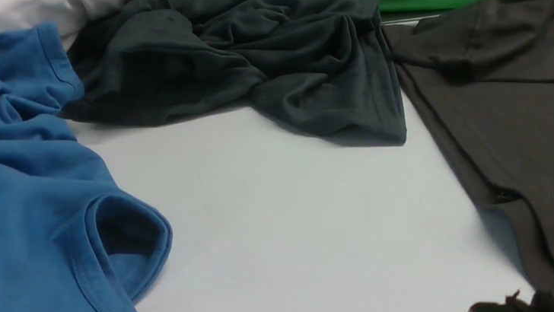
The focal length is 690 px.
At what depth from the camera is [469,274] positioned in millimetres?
356

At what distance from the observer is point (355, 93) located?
50.1cm

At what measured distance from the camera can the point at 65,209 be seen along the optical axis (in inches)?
14.72

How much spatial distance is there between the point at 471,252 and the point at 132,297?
182 mm

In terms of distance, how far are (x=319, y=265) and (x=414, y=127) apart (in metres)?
0.159

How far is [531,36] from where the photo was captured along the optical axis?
1.860ft

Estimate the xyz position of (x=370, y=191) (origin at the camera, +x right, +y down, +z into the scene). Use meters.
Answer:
(0.058, 0.022, 0.424)

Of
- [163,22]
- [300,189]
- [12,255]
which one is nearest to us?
[12,255]

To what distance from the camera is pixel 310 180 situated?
0.439 meters

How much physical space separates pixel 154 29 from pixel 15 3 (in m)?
0.104

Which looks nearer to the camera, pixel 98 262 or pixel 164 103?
pixel 98 262

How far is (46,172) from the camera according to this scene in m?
0.424

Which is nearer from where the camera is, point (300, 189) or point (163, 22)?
point (300, 189)

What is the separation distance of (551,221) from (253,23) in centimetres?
27.4

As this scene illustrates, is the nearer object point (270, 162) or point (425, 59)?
point (270, 162)

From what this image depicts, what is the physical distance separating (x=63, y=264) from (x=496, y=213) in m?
0.241

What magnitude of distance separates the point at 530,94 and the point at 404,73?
0.322 ft

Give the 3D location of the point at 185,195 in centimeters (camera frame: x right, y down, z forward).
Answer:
(-5.9, 2.6, 43.7)

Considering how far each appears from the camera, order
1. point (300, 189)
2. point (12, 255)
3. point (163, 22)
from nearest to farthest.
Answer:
point (12, 255) < point (300, 189) < point (163, 22)

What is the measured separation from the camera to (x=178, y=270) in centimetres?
37.9

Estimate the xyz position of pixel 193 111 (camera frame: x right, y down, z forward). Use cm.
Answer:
(-6.3, -3.4, 52.3)

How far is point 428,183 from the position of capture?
0.427 m

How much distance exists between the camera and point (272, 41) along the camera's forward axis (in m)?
0.532
